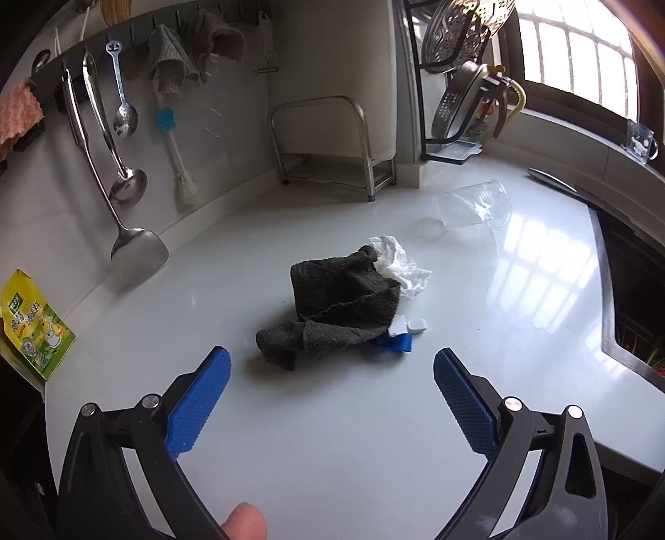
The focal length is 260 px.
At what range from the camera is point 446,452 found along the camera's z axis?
130 mm

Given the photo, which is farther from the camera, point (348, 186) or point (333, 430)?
point (348, 186)

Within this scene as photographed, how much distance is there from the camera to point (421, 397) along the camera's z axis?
165 millimetres

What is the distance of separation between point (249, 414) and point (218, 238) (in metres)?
0.30

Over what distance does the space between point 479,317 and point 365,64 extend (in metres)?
0.34

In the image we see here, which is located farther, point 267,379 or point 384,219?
point 384,219

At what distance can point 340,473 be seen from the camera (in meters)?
0.13

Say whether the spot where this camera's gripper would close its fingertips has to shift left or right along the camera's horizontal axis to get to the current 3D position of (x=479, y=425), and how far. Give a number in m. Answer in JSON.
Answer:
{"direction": "right", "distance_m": 0.049}

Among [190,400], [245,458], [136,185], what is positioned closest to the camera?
[190,400]

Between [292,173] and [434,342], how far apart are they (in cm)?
42.9

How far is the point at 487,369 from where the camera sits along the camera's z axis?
0.17 metres

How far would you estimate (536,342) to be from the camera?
0.17 m

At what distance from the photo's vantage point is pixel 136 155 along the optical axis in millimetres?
278

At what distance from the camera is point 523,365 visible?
0.521ft

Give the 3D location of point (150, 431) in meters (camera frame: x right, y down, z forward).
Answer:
(-0.053, 0.045, 0.049)

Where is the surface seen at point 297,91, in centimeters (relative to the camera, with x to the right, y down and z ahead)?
(-6.0, -32.0, 34.8)

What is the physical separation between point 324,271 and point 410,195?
263mm

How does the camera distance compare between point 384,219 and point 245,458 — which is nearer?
point 245,458

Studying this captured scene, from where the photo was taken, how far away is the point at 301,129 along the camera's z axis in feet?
1.26

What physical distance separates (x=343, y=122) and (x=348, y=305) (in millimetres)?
279

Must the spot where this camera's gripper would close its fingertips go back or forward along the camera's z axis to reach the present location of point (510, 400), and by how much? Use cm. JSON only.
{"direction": "back", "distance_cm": 6.6}

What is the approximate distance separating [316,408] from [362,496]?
76 millimetres

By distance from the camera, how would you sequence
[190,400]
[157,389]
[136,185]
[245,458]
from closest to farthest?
[190,400] < [245,458] < [157,389] < [136,185]

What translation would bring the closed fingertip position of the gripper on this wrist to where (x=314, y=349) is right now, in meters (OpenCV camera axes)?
(-0.012, 0.013, 0.033)

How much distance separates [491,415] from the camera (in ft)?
0.20

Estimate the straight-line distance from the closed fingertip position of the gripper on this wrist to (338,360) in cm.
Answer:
7.8

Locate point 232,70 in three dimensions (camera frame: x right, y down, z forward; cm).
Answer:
(-17.5, -36.1, 30.7)
